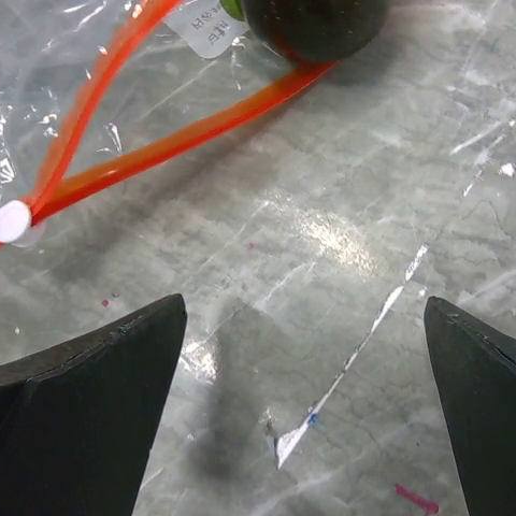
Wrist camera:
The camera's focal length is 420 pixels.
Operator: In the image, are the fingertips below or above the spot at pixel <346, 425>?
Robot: above
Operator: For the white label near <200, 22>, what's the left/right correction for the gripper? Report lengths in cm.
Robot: 5.3 left
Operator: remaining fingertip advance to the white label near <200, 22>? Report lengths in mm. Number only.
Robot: 135
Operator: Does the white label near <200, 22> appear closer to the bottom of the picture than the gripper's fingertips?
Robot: no
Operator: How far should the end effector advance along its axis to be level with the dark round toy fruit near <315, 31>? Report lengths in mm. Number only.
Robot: 80
